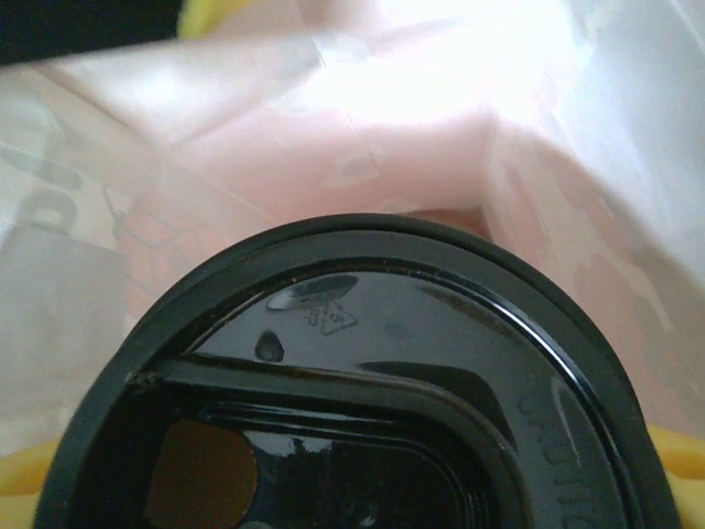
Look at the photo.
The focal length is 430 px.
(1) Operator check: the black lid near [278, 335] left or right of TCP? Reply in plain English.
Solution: The black lid near [278, 335] lies to the gripper's left.
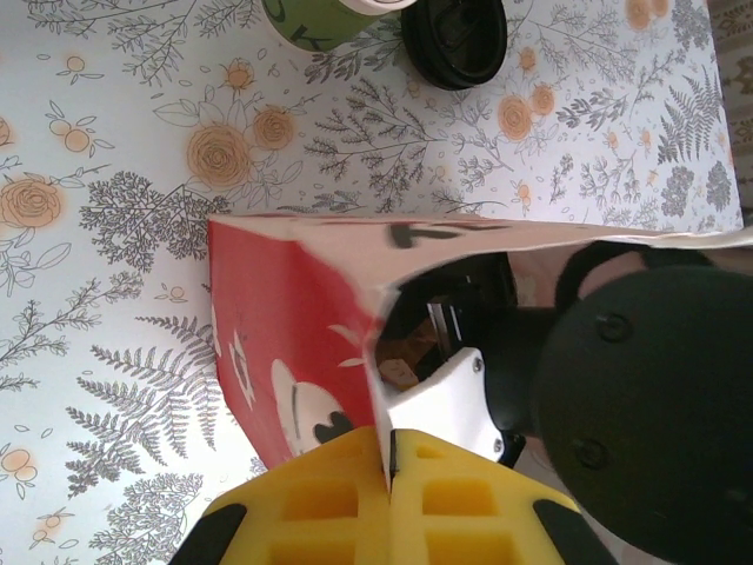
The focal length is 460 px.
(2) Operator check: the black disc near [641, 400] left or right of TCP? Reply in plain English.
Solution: The black disc near [641, 400] lies to the gripper's right.
